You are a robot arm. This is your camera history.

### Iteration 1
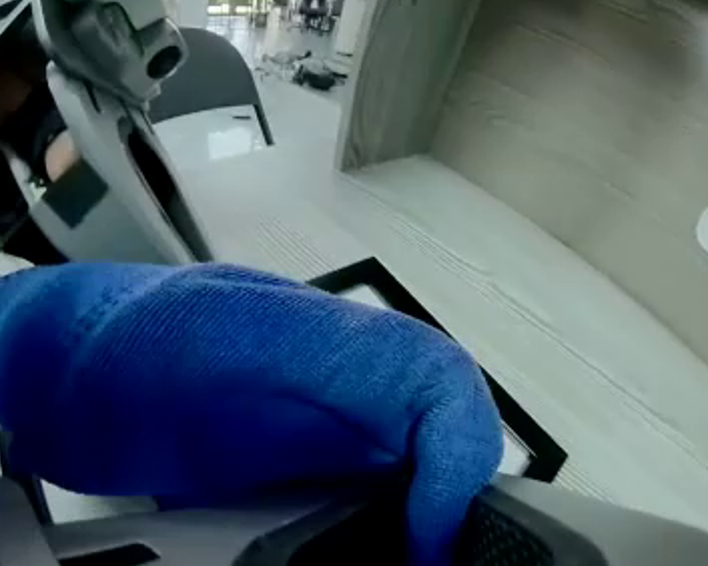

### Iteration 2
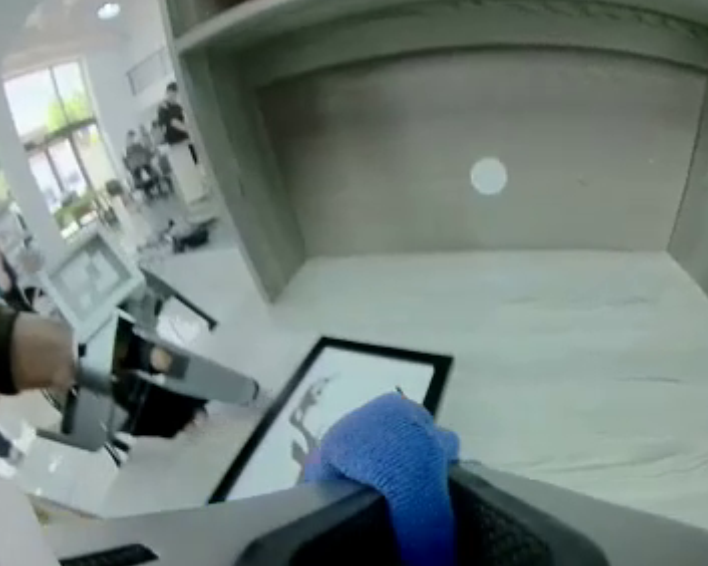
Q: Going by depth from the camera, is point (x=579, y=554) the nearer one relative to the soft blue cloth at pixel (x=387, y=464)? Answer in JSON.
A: {"answer": true}
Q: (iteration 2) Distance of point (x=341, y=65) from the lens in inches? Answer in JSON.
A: {"answer_in": 13.9}
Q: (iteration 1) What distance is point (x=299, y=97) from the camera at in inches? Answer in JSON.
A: {"answer_in": 77.8}
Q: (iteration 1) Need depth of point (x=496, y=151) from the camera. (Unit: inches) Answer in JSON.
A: {"answer_in": 11.1}
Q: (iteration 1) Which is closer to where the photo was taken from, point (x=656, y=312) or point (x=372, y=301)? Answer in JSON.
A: {"answer": "point (x=372, y=301)"}
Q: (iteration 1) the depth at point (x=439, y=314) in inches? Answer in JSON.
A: {"answer_in": 6.9}
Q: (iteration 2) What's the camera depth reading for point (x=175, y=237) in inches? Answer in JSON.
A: {"answer_in": 90.1}
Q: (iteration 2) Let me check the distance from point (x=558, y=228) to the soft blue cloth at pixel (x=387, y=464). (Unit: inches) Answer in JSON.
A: {"answer_in": 17.0}
